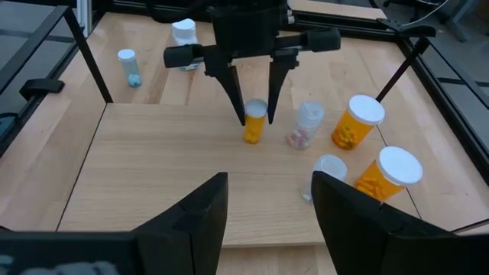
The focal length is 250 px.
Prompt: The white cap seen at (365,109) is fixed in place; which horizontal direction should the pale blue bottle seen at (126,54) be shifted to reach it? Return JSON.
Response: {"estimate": "right"}

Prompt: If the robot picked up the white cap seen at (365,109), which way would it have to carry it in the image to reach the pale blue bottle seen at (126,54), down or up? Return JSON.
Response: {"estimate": "up"}

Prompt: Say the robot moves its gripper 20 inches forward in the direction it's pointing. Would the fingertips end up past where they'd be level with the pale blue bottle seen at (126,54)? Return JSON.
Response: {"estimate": true}

